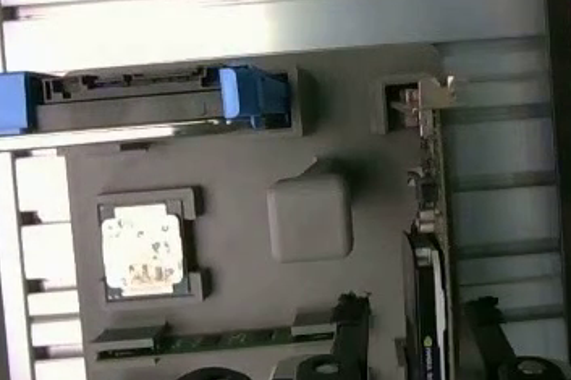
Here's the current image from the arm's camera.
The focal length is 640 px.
Q1. how wide would u say the square silver processor chip @ (143, 246) is
[inches] A rough figure will do. Leave out the unit.
A1. 2

